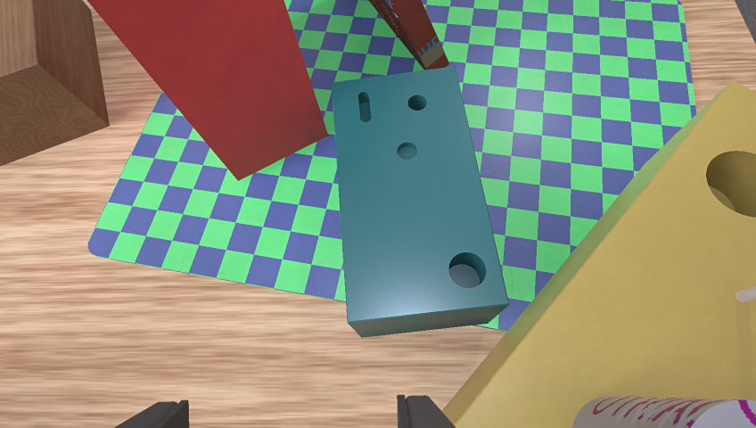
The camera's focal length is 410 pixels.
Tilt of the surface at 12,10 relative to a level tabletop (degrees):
0°
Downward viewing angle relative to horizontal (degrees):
66°
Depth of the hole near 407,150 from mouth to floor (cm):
0.4 cm
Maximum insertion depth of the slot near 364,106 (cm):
0.8 cm
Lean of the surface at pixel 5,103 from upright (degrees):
0°
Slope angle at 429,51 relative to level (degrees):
90°
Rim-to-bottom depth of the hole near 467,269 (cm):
1.8 cm
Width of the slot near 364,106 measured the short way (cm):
0.5 cm
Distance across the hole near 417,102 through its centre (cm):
1.0 cm
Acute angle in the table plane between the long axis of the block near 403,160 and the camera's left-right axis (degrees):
84°
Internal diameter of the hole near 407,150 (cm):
1.0 cm
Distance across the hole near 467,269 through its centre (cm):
1.5 cm
